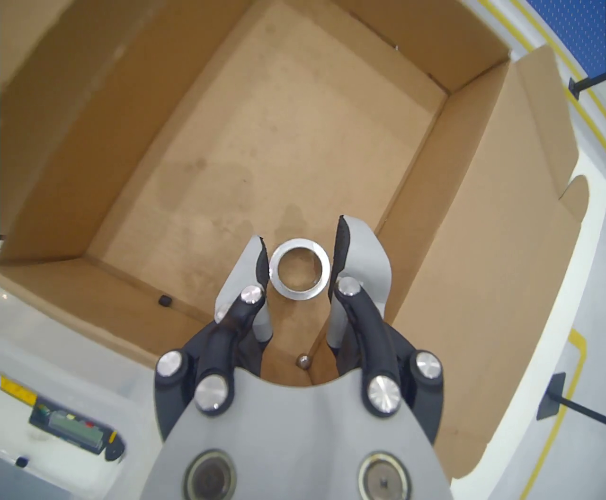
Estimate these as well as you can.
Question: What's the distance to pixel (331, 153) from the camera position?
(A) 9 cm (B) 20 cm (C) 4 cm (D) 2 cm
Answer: B

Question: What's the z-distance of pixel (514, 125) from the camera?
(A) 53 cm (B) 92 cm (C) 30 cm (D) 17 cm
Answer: D

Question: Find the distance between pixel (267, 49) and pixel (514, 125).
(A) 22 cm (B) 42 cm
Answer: A

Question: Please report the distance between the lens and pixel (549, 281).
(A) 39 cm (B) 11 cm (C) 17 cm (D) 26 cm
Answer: D

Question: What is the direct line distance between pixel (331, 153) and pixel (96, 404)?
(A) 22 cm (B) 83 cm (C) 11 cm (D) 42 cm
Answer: A

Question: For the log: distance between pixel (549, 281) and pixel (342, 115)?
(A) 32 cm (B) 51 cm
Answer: A

